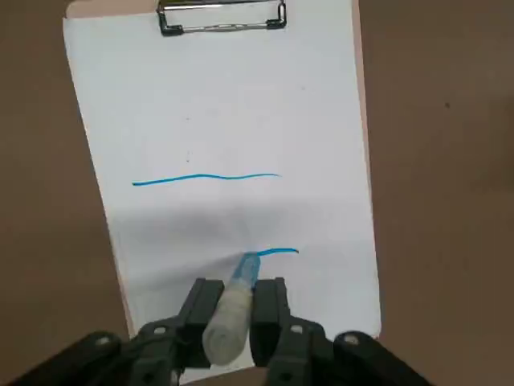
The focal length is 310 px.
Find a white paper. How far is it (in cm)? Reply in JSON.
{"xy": [234, 121], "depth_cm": 24.4}
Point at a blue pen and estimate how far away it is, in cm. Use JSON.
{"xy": [234, 305], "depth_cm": 11.9}
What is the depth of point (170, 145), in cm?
23.8
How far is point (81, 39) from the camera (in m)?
0.218
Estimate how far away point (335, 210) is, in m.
0.270
